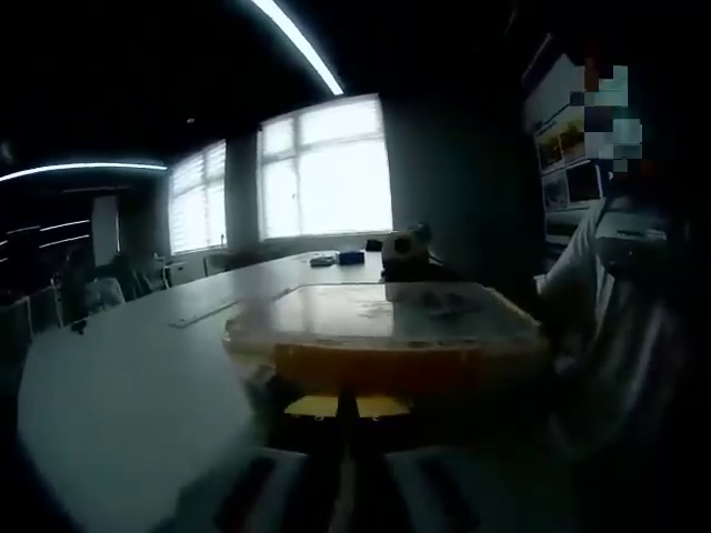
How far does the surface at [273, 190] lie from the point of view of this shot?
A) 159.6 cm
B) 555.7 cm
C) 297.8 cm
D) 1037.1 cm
C

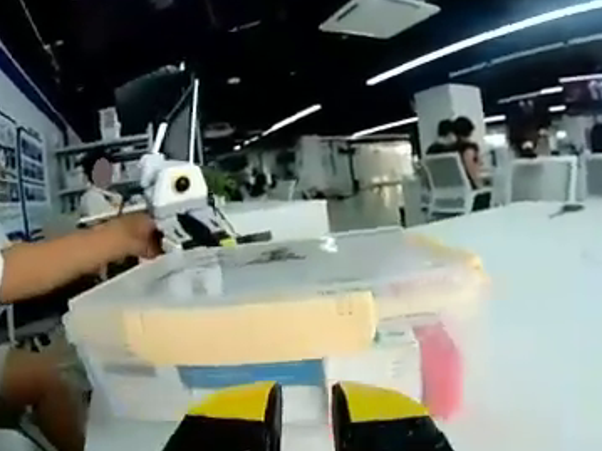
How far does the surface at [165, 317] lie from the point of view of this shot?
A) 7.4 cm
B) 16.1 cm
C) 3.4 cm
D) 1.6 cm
B

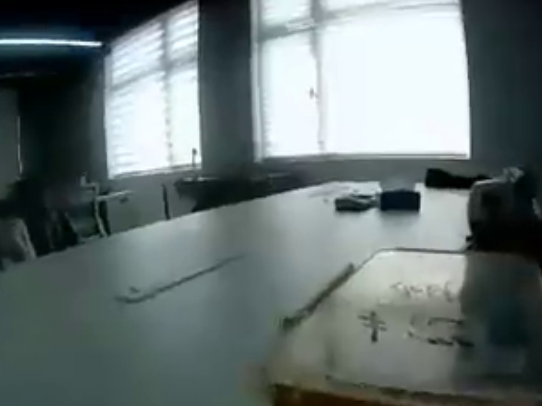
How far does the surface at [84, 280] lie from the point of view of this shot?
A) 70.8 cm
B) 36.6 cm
A

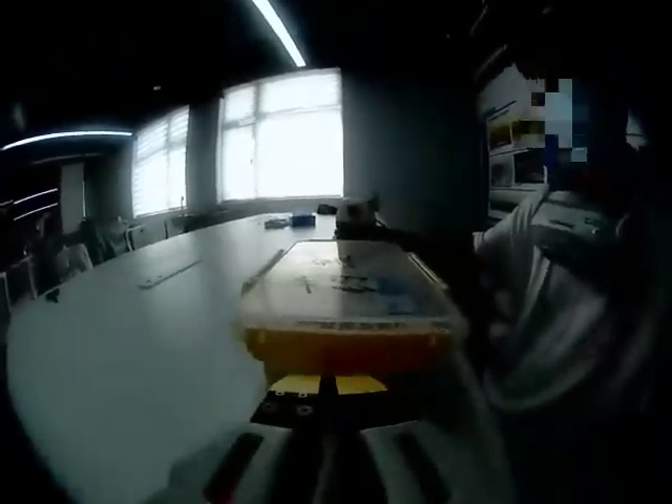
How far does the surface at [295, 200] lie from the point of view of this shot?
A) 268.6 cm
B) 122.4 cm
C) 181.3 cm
A

